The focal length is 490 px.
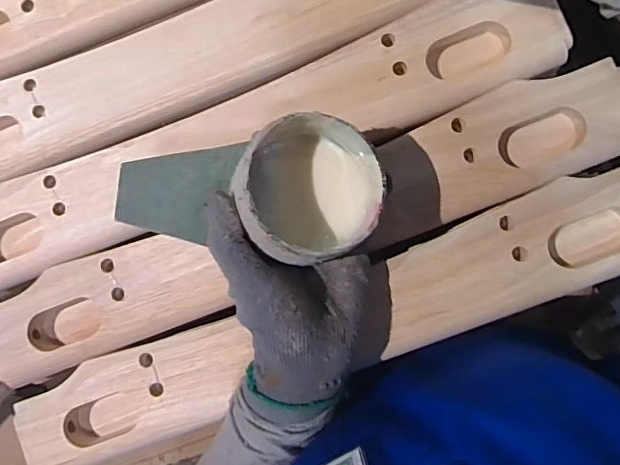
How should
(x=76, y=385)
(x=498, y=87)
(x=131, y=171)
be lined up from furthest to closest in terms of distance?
(x=76, y=385), (x=498, y=87), (x=131, y=171)

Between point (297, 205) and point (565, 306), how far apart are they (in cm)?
36.7

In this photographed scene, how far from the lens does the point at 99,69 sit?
36.7 cm

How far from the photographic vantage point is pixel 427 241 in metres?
0.338

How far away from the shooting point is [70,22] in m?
0.370

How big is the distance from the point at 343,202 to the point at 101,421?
26.1 cm

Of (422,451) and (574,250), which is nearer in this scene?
(422,451)

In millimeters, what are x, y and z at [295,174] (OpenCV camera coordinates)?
(-8, -36, 300)

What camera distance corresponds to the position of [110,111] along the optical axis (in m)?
0.367

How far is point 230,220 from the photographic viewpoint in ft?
0.889

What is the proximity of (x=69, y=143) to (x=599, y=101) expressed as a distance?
0.380m

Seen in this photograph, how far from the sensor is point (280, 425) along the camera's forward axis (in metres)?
0.305

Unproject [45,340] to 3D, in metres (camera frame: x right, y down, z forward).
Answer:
(-0.202, 0.081, 0.387)

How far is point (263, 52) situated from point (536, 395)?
282 mm

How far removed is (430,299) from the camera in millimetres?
337

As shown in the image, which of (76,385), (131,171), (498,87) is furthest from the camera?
(76,385)

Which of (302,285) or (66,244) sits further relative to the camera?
(66,244)

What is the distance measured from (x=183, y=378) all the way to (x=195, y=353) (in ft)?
0.065

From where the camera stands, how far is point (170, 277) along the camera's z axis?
36.1 centimetres

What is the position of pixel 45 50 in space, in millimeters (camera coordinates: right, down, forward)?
(-205, -142, 377)

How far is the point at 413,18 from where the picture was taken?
334 millimetres

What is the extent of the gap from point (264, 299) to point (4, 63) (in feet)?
0.950

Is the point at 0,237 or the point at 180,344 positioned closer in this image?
the point at 180,344
